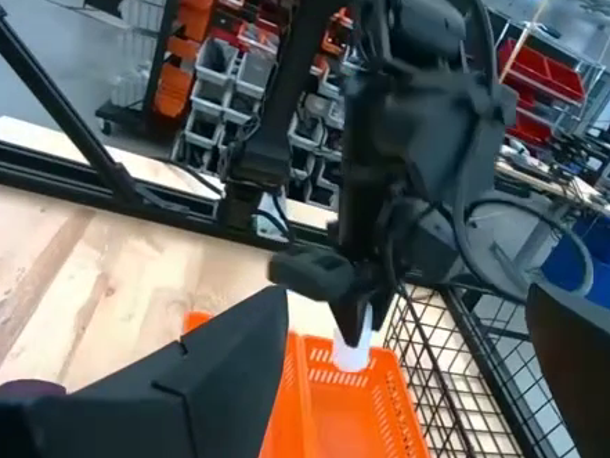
In a straight line, how far is the vial at <352, 361> from the fingertips? Measure in mm. Leave out the unit.
306
